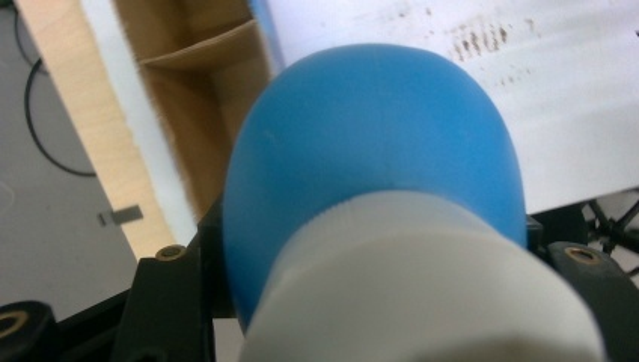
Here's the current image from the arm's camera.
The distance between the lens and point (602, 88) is 406 mm.
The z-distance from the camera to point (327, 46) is 396 mm.
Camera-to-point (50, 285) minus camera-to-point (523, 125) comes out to 815 mm.
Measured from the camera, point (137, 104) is 424 mm away.
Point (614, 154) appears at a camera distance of 424 mm.
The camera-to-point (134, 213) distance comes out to 475 mm.
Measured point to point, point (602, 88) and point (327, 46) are 347 mm apart.
